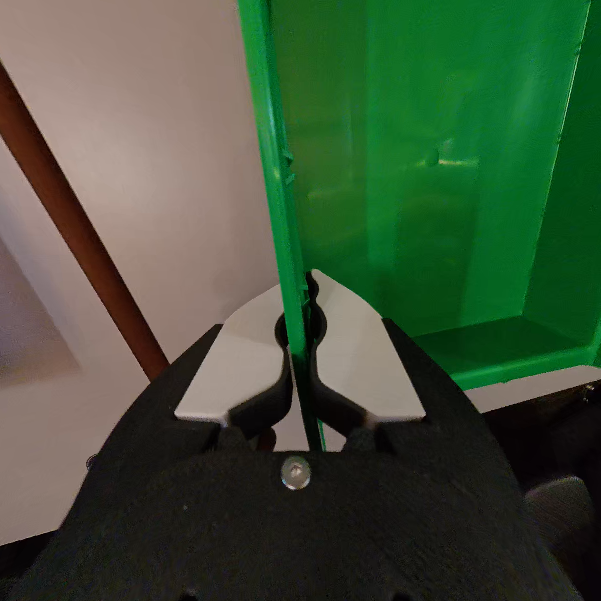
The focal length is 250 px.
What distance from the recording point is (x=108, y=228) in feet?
0.518

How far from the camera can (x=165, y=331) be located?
0.614ft

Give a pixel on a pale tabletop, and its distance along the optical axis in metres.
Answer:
(146, 130), 0.142 metres

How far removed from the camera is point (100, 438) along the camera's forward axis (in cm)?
22.1

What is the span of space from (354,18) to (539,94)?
128mm

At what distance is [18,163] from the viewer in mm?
145

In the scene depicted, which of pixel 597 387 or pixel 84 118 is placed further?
pixel 597 387

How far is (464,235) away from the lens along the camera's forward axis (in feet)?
0.611

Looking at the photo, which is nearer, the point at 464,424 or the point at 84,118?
the point at 464,424

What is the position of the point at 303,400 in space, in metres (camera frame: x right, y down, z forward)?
(0.001, 0.040, 0.101)

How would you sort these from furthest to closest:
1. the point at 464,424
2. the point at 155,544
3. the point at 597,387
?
the point at 597,387
the point at 464,424
the point at 155,544

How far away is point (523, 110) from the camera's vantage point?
162mm

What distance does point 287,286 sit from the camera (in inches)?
3.37

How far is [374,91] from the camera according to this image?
0.146m

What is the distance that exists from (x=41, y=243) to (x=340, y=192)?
0.194m

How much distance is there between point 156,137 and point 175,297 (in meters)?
0.097

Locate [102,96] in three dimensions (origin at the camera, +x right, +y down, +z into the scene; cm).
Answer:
(-10.6, -10.9, 13.4)

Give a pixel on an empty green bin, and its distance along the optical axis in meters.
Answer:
[423, 195], 0.172 meters

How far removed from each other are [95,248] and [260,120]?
0.161 m
